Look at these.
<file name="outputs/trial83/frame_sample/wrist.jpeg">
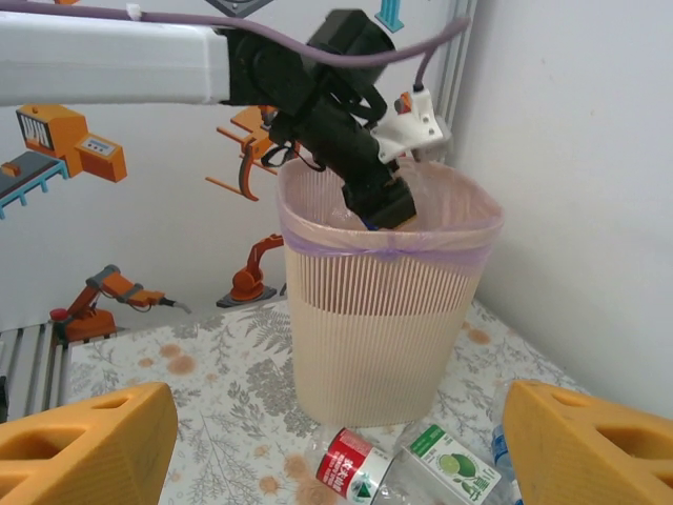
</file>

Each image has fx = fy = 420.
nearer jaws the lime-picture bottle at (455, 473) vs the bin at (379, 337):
the bin
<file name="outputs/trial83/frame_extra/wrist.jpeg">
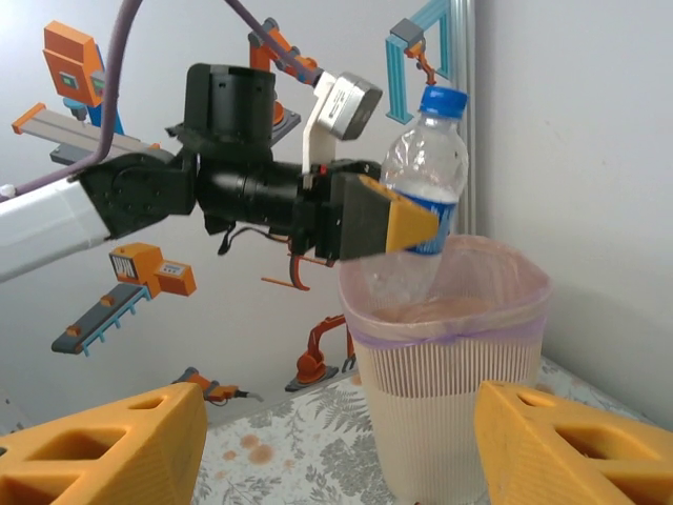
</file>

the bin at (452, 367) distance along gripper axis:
281 millimetres
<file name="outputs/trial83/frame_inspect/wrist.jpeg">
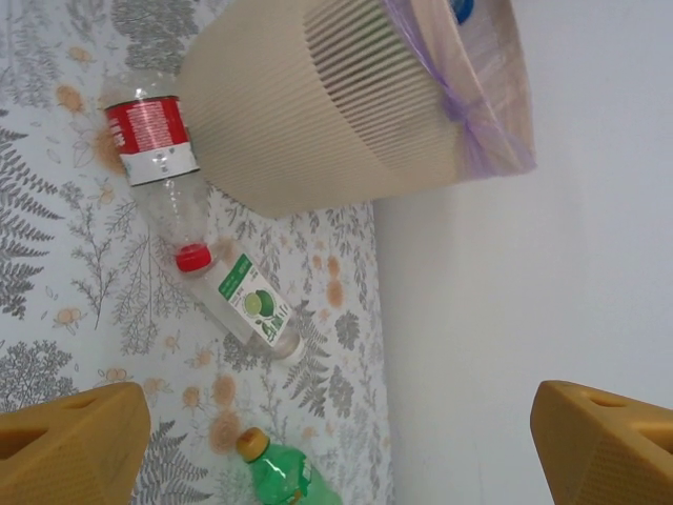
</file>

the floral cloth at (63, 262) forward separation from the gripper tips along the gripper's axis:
219 millimetres
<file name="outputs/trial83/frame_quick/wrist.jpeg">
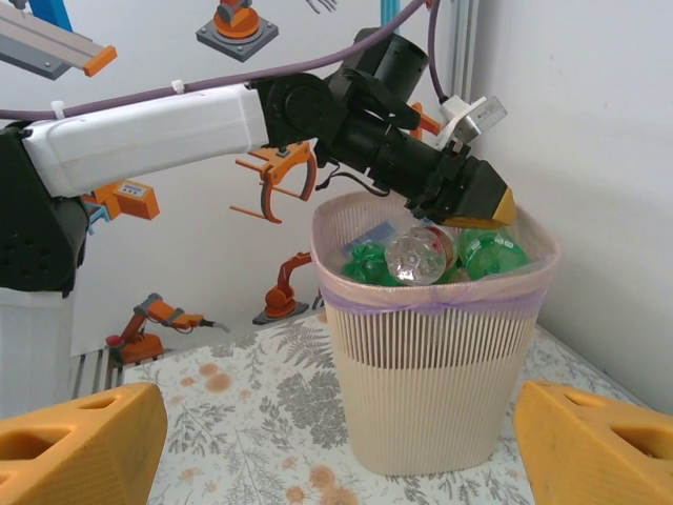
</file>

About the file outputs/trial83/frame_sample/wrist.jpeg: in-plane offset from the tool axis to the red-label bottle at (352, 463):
right 15 millimetres, down 320 millimetres
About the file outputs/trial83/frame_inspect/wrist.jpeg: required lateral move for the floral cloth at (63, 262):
left
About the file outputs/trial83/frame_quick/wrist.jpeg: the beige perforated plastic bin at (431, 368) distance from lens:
409 millimetres
